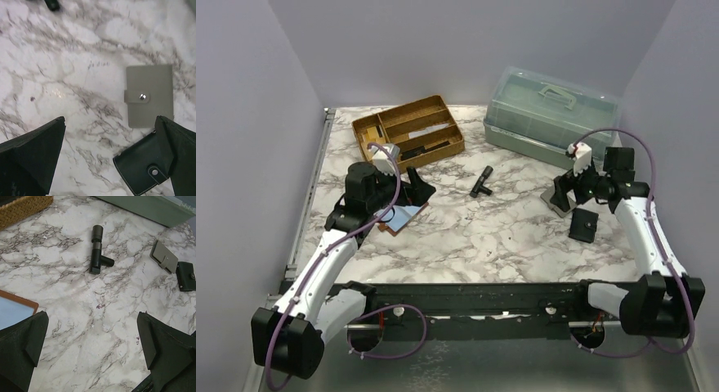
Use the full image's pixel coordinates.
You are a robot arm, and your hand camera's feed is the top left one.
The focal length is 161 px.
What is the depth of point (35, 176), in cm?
9.7
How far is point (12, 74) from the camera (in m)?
0.296
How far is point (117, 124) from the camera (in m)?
0.289
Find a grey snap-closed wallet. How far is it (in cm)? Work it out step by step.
Location: (149, 88)
Edge pixels: (147, 65), (149, 128)
Size in pixels = √((149 − 147)² + (128 − 65)²) = 63 px
True size ≈ 10.4 cm
Distance from the camera = focal length × true size / size in pixels = 161 × 10.4 / 63 = 26.6 cm
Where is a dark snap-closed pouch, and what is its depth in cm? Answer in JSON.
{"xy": [142, 163], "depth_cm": 26.6}
